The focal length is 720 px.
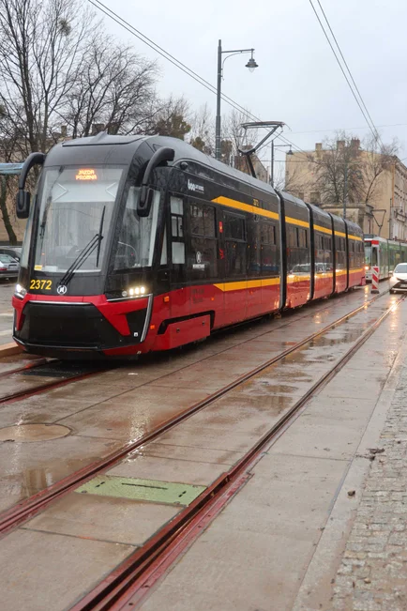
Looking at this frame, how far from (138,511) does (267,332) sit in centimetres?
1183

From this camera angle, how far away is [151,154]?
10851 mm

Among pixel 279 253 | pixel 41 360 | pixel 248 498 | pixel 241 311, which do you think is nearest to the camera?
pixel 248 498

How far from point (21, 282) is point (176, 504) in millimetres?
6329

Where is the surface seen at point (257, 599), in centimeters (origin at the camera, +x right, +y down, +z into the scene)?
(28, 152, 372)

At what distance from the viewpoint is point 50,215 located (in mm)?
10429

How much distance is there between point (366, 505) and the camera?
16.4 feet

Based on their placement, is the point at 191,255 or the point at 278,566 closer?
the point at 278,566

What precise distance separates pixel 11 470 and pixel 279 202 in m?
14.5

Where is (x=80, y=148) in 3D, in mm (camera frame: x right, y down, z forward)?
(-1853, -2354, 10727)

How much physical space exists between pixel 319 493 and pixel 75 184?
6.55m

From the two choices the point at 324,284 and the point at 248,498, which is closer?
the point at 248,498

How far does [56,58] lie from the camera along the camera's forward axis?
33.6m

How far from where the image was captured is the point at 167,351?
1295 centimetres

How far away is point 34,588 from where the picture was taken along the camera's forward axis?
3.82 meters

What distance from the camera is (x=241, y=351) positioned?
1325 cm

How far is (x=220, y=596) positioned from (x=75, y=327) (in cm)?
659

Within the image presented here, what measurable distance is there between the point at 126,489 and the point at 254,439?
73.1 inches

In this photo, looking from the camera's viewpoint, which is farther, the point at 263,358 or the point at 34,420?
the point at 263,358

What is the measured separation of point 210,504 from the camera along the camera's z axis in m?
5.15

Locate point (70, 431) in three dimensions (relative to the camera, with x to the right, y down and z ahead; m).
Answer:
(-1.32, 1.25, 7.16)

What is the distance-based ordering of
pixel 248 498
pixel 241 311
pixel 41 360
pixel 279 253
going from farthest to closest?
1. pixel 279 253
2. pixel 241 311
3. pixel 41 360
4. pixel 248 498

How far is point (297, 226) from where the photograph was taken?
2172cm
